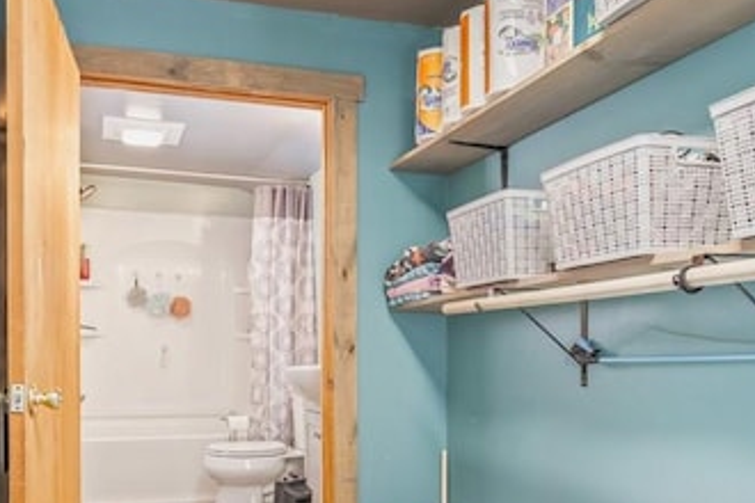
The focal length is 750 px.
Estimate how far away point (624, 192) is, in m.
1.452
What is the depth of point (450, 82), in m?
2.233
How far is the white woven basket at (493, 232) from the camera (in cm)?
194.2
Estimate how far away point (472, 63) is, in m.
2.090
